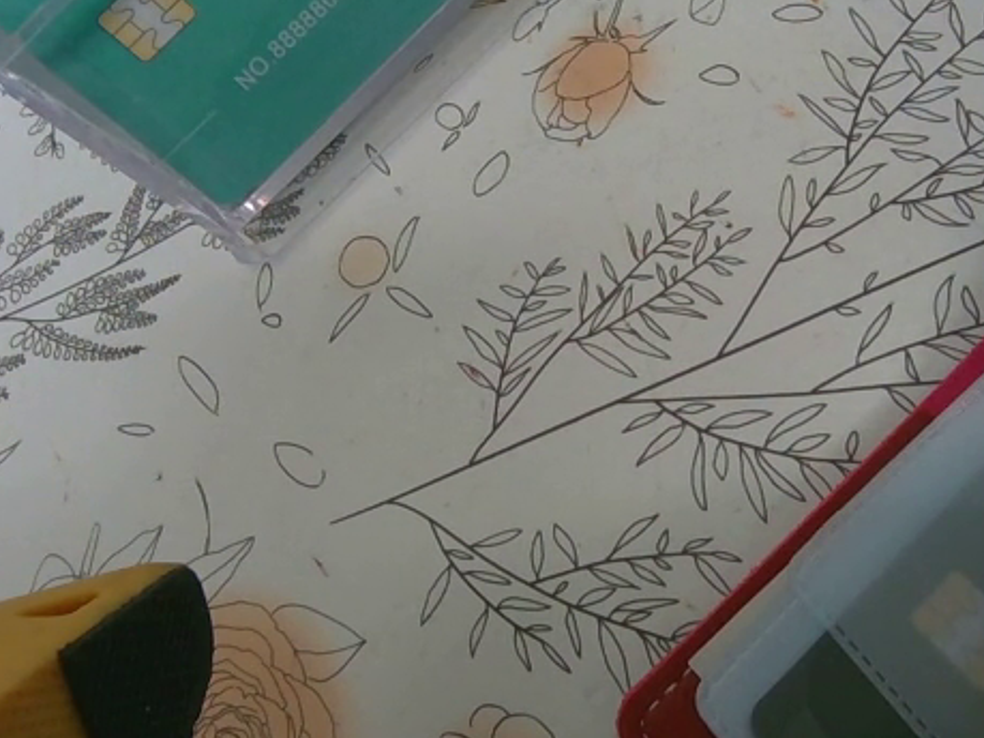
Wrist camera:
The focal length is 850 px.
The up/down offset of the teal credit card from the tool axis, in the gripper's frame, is 49 millimeters up.
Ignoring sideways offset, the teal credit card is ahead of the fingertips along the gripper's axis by 60 millimeters.
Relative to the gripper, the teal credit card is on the left.
